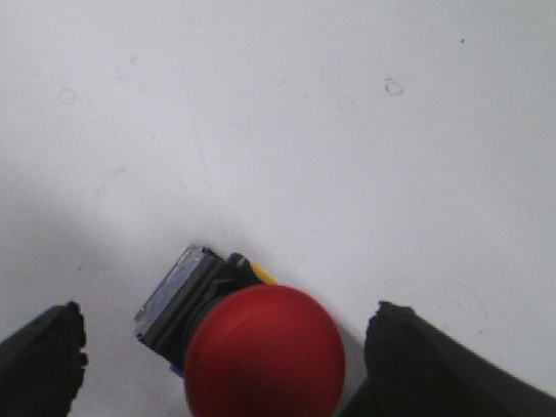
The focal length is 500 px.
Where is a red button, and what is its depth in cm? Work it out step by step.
Pixel: (265, 359)
Edges: (186, 365), (343, 376)
Apparent size = sqrt((343 - 186)**2 + (376 - 365)**2) = 157 px
Actual size ~ 3.7 cm
Distance from the camera = focal length * actual size / apparent size = 500 * 3.7 / 157 = 11.8 cm
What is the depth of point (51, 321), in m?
0.104
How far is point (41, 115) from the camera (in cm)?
16.7
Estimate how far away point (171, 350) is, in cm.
14.5
